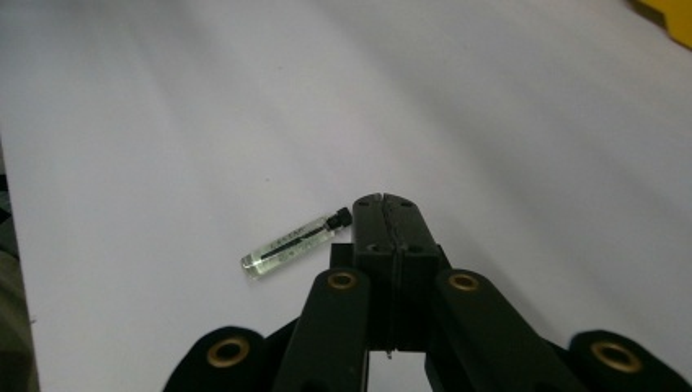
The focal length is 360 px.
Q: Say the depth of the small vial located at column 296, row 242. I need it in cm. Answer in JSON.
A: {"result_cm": 16.2}
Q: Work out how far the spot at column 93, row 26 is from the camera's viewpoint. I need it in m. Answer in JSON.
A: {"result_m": 0.272}
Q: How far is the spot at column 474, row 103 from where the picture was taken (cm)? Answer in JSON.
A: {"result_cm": 17.6}
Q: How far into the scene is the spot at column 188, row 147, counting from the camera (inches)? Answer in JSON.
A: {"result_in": 8.0}
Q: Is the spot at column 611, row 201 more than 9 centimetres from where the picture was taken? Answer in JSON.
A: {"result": true}
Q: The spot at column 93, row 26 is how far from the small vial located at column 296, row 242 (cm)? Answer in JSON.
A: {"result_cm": 25.4}
